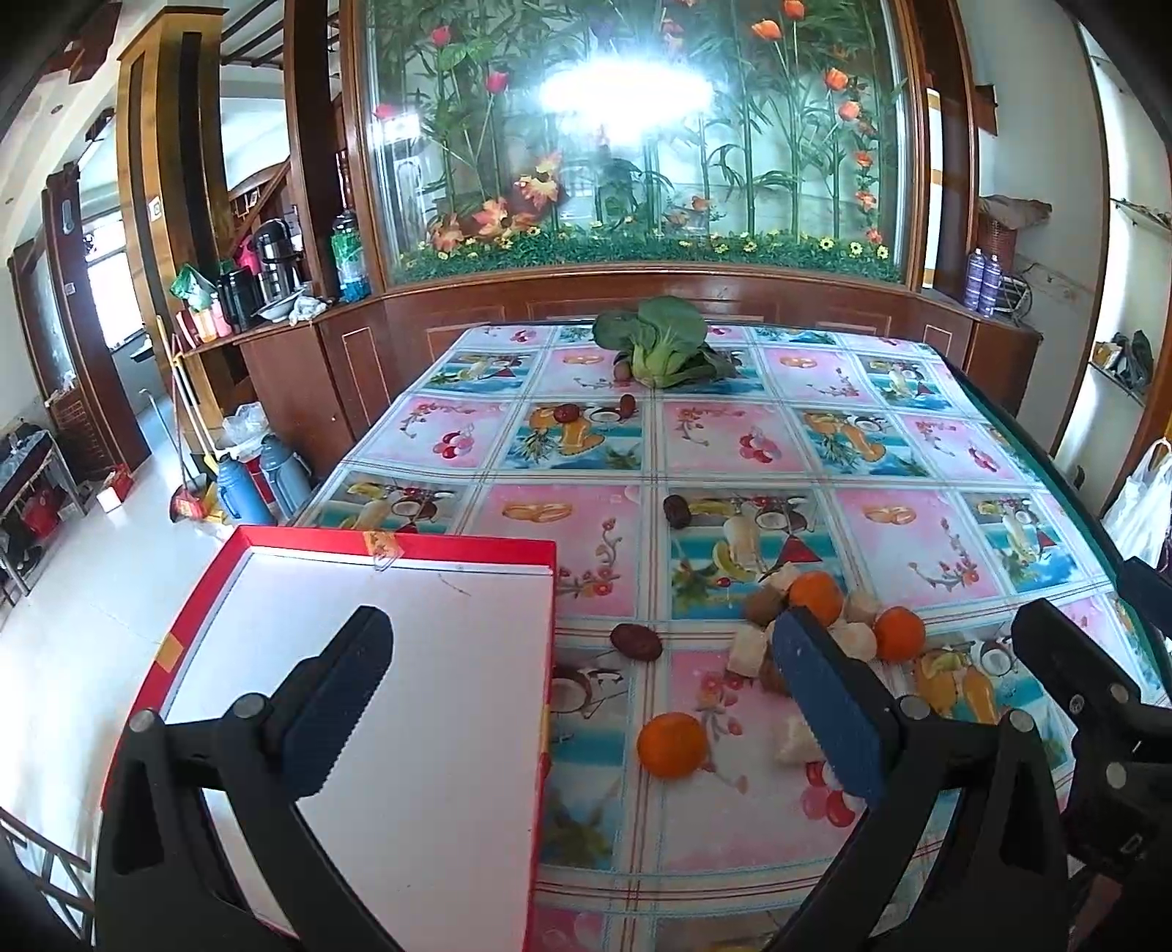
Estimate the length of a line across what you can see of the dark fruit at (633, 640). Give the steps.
Physical size ≈ 3.0 cm
Opposite edges: (610, 635), (662, 648)
Apparent size = √((662 − 610)² + (648 − 635)²) = 54 px
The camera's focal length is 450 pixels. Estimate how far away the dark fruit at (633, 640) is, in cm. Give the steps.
Distance = focal length × physical size / apparent size = 450 × 3.0 / 54 = 25.0 cm
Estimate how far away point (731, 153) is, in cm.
103.0
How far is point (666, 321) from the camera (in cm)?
46.4
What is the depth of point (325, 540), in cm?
28.7
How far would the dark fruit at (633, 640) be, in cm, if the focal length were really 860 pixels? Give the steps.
Distance = focal length × physical size / apparent size = 860 × 3.0 / 54 = 47.8 cm
